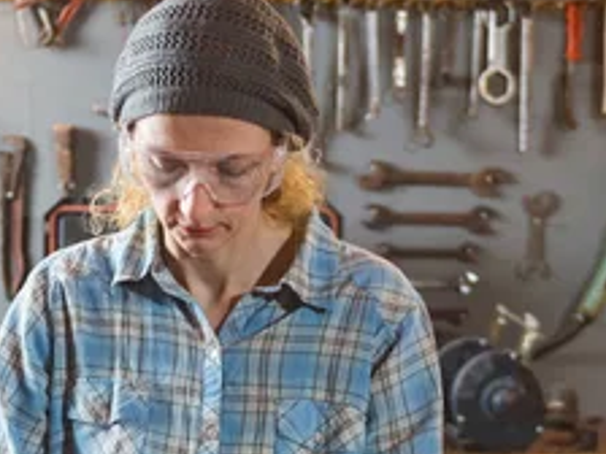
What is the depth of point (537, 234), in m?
3.260
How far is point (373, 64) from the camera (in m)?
3.209
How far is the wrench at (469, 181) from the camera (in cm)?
323.6
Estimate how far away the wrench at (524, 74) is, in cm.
320.3
